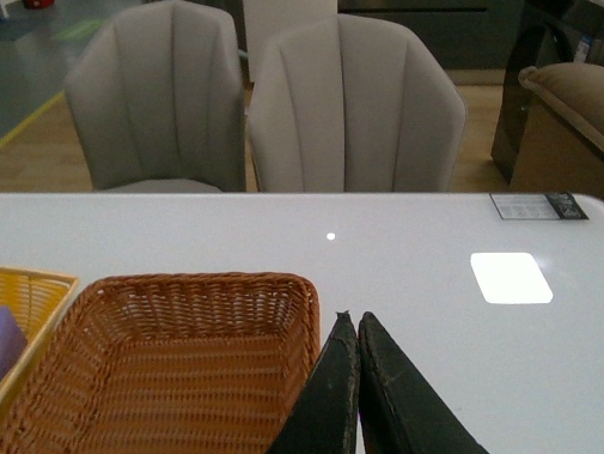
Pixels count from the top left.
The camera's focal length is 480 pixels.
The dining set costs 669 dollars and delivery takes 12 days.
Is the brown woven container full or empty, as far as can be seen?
Empty

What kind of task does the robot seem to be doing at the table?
Picking up or placing items

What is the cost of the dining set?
The dining set costs 669 dollars.

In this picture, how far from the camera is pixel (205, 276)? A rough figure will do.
Approximately 50 cm.

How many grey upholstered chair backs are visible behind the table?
Two

